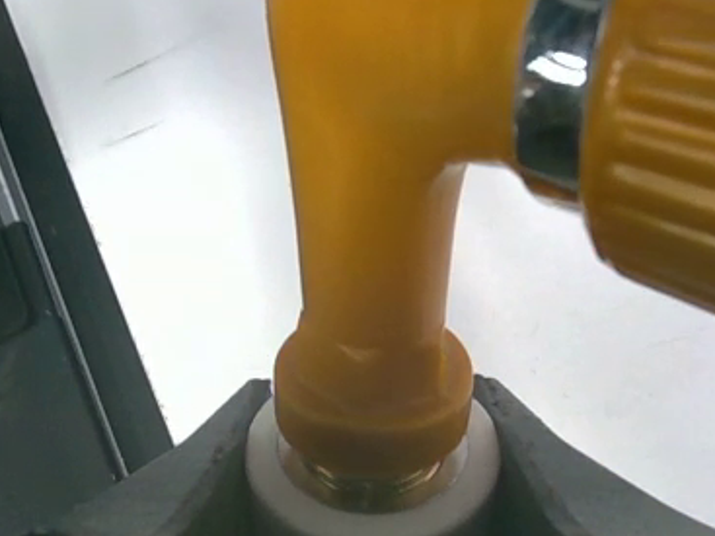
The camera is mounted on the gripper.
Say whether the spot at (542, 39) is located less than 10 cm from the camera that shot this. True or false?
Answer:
True
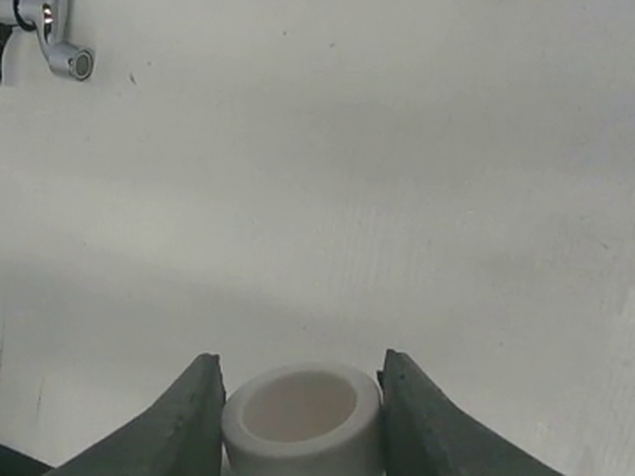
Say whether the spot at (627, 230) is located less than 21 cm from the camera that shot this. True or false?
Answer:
False
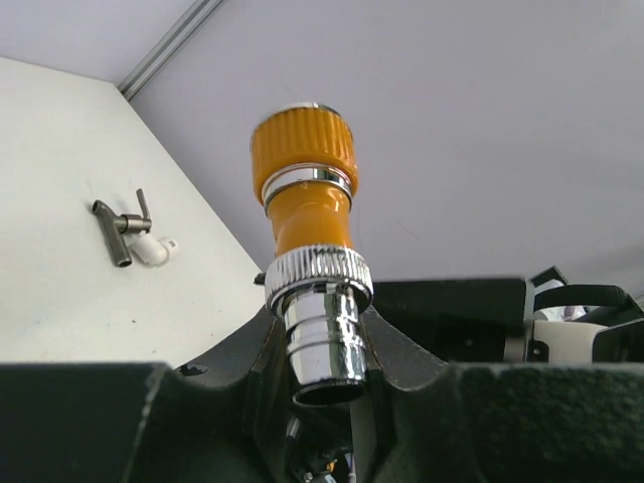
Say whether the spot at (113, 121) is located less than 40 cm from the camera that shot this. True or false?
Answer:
False
